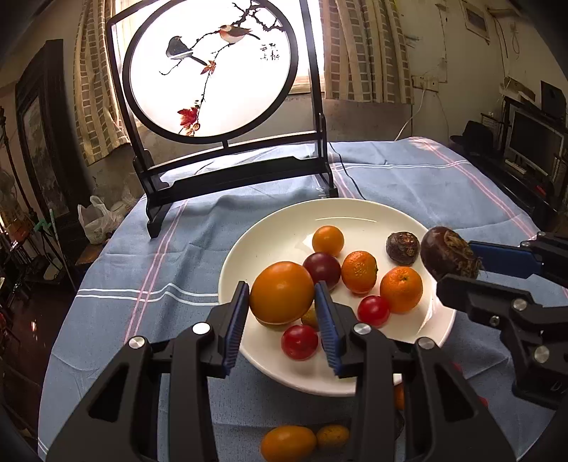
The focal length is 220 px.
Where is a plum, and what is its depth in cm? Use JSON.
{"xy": [321, 268], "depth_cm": 20.7}
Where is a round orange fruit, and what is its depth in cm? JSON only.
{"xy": [281, 292], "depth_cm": 10.9}
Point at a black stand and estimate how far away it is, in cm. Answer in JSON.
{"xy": [213, 71], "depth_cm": 27.0}
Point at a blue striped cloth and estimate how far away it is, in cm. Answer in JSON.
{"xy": [142, 276], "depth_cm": 27.8}
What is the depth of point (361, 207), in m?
0.29
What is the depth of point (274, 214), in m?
0.30
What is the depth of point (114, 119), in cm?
70.0
